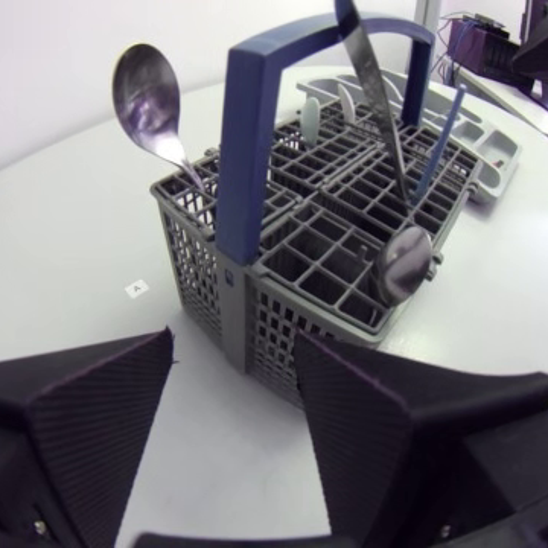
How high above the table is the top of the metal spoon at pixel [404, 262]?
It reaches 14.3 cm.
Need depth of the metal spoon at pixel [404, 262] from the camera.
I'd say 12.9 cm.
